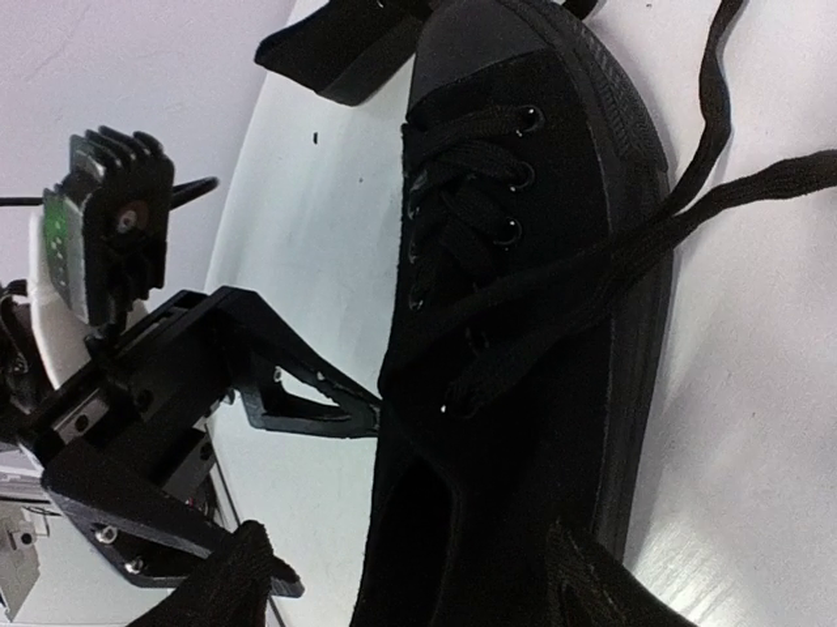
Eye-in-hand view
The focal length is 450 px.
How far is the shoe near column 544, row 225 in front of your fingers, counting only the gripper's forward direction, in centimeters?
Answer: Depth-wise, along the approach, the shoe near column 544, row 225 lies in front of the fingers by 5.4 cm.
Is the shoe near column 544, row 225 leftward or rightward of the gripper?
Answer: Relative to the gripper, the shoe near column 544, row 225 is on the right.
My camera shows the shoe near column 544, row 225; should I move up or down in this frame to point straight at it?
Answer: In the camera picture, the jaws need to travel toward the shoe near column 544, row 225 by going up.
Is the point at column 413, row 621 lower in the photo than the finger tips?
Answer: Yes.
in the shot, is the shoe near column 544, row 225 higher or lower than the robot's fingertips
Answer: The shoe near column 544, row 225 is higher in the shot.
